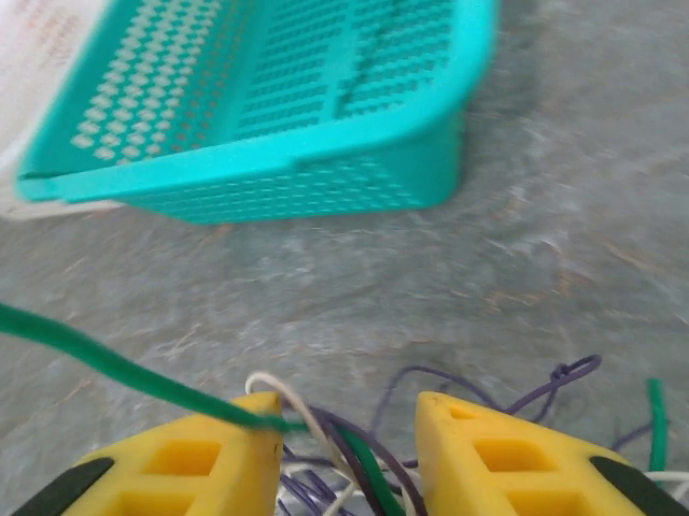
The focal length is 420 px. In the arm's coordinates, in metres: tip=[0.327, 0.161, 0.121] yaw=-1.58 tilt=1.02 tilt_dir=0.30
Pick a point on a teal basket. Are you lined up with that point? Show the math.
Teal basket: pixel (269, 161)
Going straight down, the gripper lands at: (463, 444)
Offset right in the picture ~ -0.030 m
Offset up in the picture ~ 0.083 m
Picture right, in the arm's axes = (cos(yaw), sin(yaw)) = (cos(-1.58), sin(-1.58)) = (-0.009, -1.000)
Picture up, in the arm's axes = (-sin(yaw), cos(yaw)) = (1.000, -0.009)
Move = offset right * picture right + offset up * picture up = -0.030 * (-0.009, -1.000) + 0.083 * (1.000, -0.009) = (0.083, 0.029) m
Target = tip + move = (0.327, 0.161) + (0.083, 0.029) = (0.410, 0.190) m
Distance to move = sqrt(0.083**2 + 0.029**2) = 0.088 m
Lined up (within 0.02 m)? 0.088 >= 0.02, so no
